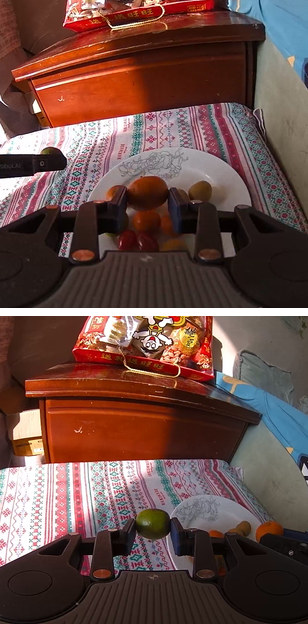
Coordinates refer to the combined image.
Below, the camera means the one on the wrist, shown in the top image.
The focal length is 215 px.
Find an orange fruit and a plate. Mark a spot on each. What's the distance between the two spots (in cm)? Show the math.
Orange fruit: pixel (147, 192), depth ~ 13.2 cm
Plate: pixel (221, 176), depth ~ 26.7 cm
Offset across the image ~ 9.9 cm
Depth offset = 26.7 - 13.2 = 13.5 cm
Total distance = sqrt(offset across the image**2 + depth offset**2) = sqrt(9.9**2 + 13.5**2) = 16.7 cm
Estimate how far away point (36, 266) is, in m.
0.047
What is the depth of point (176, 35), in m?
0.306
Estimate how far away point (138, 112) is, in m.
0.425
